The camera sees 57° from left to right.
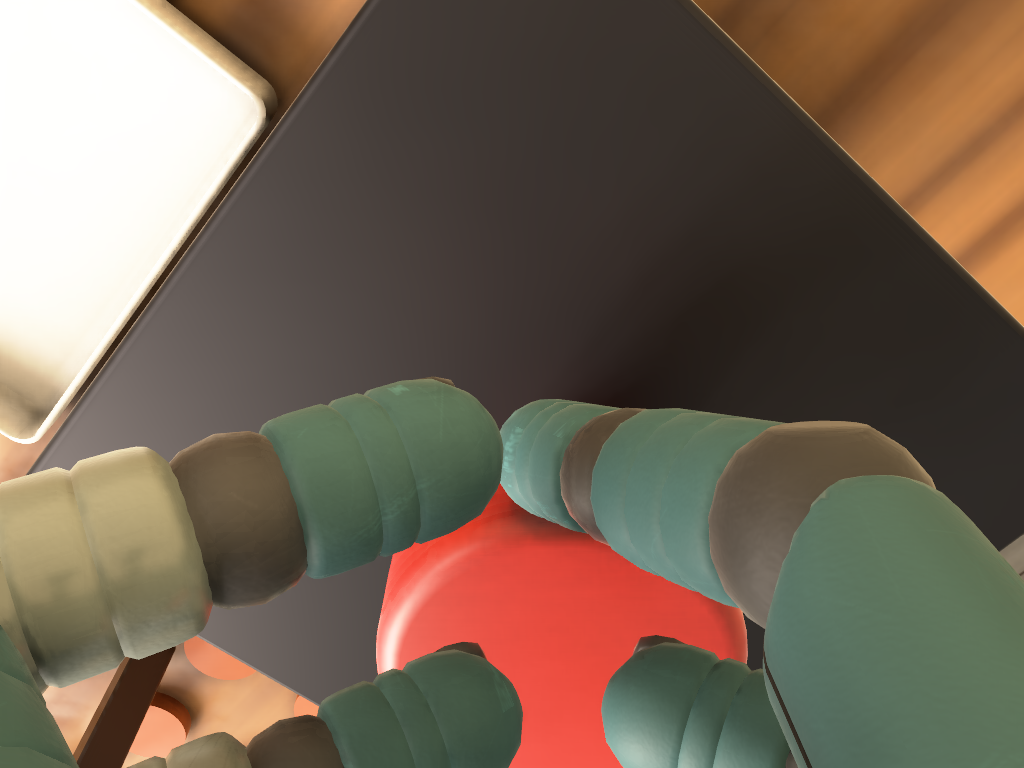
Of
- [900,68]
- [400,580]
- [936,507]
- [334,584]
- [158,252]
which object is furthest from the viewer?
[158,252]

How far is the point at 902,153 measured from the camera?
381 millimetres

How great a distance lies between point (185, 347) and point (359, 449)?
9.7cm

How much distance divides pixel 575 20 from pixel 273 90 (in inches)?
9.95

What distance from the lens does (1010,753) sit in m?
0.048

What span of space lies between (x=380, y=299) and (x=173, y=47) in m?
0.252

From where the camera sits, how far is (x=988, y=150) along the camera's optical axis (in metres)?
0.380

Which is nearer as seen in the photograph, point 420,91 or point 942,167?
point 420,91

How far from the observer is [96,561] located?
7.4 centimetres

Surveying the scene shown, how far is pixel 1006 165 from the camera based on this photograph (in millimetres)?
383

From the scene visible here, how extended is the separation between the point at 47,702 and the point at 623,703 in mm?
526

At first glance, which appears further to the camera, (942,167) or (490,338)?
(942,167)

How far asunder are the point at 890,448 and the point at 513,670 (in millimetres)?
78

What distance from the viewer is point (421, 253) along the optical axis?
16.0 centimetres

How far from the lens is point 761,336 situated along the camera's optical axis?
167 mm

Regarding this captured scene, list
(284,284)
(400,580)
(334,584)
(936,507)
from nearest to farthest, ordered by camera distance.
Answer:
(936,507)
(400,580)
(284,284)
(334,584)

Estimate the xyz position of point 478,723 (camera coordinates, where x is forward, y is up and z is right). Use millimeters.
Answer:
(104, -38, -4)

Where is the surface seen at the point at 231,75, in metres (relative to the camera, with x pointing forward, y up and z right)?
(0.345, 0.114, -0.103)

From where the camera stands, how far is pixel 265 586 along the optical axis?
0.082m

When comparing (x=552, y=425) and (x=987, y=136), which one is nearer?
(x=552, y=425)

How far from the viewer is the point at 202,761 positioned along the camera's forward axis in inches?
3.84

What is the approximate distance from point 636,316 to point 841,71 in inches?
9.95

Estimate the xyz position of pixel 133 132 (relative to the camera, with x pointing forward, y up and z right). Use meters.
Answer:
(0.377, 0.101, -0.152)
